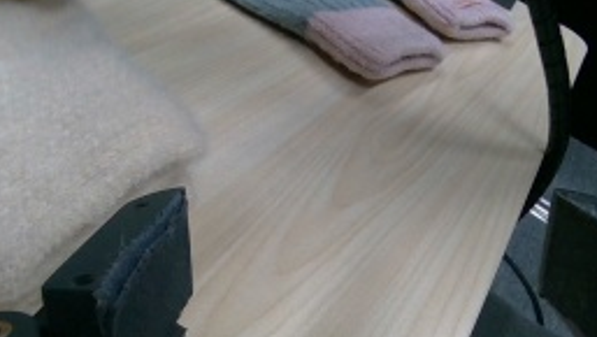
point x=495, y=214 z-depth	9.0 in.
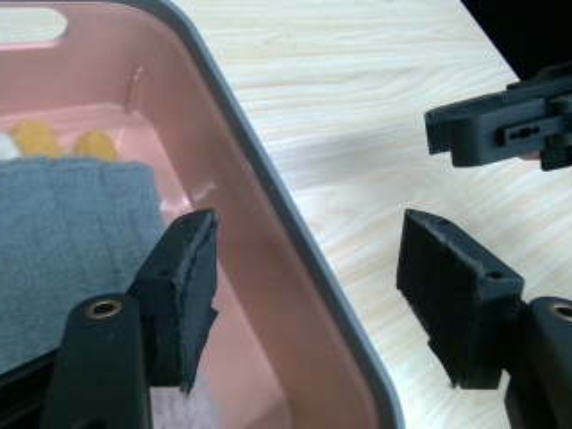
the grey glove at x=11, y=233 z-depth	5.9 in.
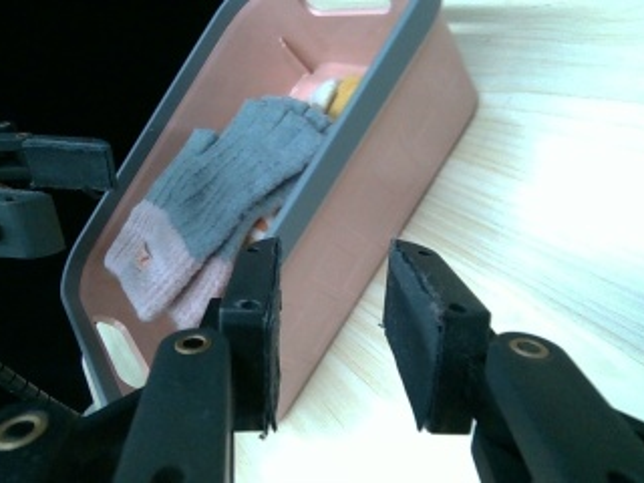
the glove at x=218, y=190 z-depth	10.1 in.
